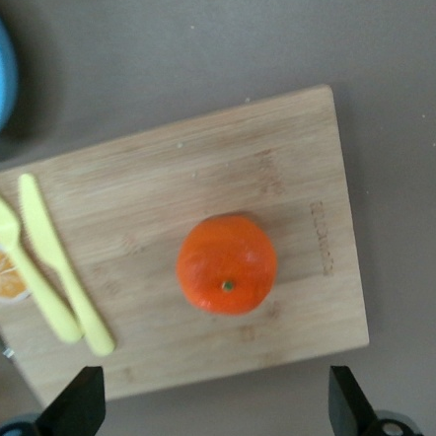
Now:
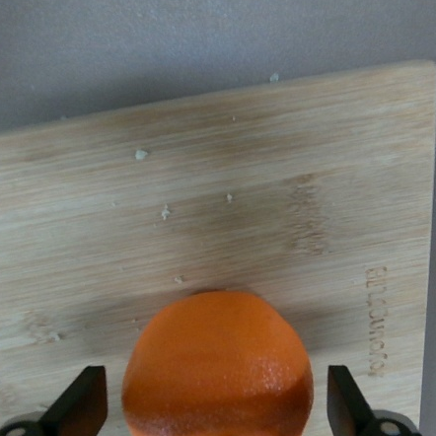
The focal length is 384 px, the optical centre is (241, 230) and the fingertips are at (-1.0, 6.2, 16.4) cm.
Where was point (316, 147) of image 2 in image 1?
[270, 135]
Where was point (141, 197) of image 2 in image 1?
[181, 167]
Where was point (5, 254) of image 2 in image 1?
[114, 202]
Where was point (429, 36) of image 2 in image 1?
[327, 71]
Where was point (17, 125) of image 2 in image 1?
[119, 135]
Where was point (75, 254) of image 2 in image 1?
[148, 200]
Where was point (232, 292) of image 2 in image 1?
[232, 217]
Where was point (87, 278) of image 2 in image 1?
[155, 214]
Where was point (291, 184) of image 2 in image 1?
[259, 156]
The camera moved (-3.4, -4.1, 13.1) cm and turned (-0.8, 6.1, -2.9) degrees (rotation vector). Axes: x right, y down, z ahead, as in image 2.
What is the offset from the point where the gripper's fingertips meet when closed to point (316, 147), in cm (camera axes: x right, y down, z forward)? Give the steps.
Match in image 1: (270, 135)
Lens distortion: small
Without the rotation = (270, 135) rotated by (0.8, -6.1, 2.9) degrees = (234, 130)
Disparity in x = 234 - 316 = -82 px
Pixels from centre = 234 - 241 = -7 px
Depth = (focal length * move right - pixels from centre * move ahead) / disparity = (384 * (-3.4) - (-7) * 13.1) / (-82) = (-1305.6 - (-91.7)) / (-82) = -1213.9 / (-82) = 14.8 cm
Right of the camera = (x - centre x) * depth / focal length = (316 - 241) * 14.8 / 384 = 2.9 cm
Down from the camera = (y - centre y) * depth / focal length = (147 - 230) * 14.8 / 384 = -3.2 cm
From the fingertips = (right, down, depth) - fingertips = (2.9, -3.2, 14.8) - (-1.0, 6.2, 16.4) = (3.9, -9.4, -1.6) cm
Would closing now pinch that exact spot? no
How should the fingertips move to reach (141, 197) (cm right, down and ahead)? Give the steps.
Match in image 1: (181, 167)
Lens distortion: small
Without the rotation = (181, 167) rotated by (0.8, -6.1, 2.9) degrees = (142, 156)
Disparity in y = 156 - 197 = -41 px
Pixels from centre = 156 - 230 = -74 px
Depth = (focal length * move down - pixels from centre * move ahead) / disparity = (384 * (-4.1) - (-74) * 13.1) / (-41) = (-1574.4 - (-969.4)) / (-41) = -605 / (-41) = 14.8 cm
Right of the camera = (x - centre x) * depth / focal length = (141 - 241) * 14.8 / 384 = -3.9 cm
Down from the camera = (y - centre y) * depth / focal length = (197 - 230) * 14.8 / 384 = -1.3 cm
From the fingertips = (right, down, depth) - fingertips = (-3.9, -1.3, 14.8) - (-1.0, 6.2, 16.4) = (-2.9, -7.5, -1.6) cm
Would closing now pinch that exact spot? no
